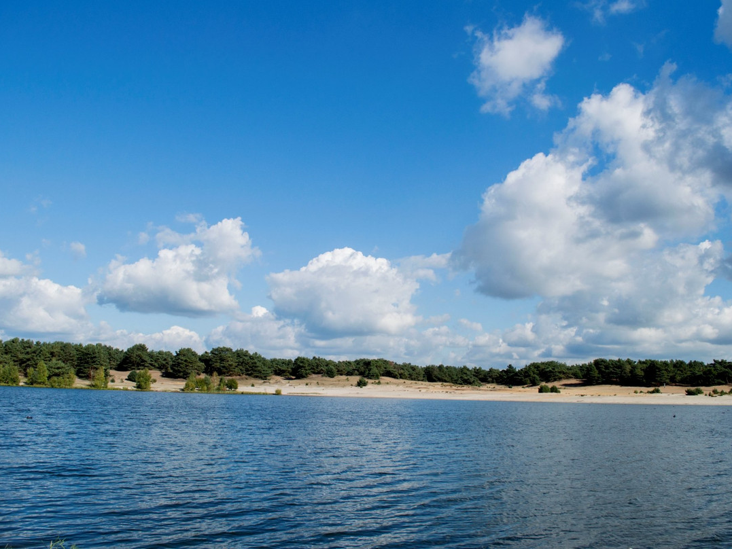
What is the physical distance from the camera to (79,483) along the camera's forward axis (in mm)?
33409

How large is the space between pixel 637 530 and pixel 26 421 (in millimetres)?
69848

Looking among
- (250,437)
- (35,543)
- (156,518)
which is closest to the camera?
(35,543)

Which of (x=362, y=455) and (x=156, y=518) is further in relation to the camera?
(x=362, y=455)

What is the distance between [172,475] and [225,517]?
1179 centimetres

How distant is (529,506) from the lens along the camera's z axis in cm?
3004

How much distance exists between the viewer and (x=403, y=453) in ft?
163

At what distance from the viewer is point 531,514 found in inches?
1114

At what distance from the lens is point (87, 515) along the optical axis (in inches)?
1038

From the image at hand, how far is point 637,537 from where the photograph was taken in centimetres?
2468

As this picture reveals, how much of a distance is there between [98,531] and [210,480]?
11.7 meters

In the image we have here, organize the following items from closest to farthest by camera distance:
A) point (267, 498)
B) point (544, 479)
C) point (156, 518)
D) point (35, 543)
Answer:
point (35, 543)
point (156, 518)
point (267, 498)
point (544, 479)

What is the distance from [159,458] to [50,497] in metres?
13.6

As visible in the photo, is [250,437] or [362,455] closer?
[362,455]

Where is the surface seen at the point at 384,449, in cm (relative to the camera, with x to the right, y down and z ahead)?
(183, 1750, 5204)

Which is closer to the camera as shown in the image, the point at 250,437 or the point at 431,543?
the point at 431,543

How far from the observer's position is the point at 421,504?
98.6ft

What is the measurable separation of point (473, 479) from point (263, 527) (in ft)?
59.1

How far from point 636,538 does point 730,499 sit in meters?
13.4

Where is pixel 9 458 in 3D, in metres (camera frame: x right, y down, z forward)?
(-27.92, 14.46, 40.93)

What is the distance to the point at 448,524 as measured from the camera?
2625 cm

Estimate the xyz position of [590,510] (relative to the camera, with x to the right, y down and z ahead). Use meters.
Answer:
(12.55, 13.25, 29.23)

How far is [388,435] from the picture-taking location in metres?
64.0
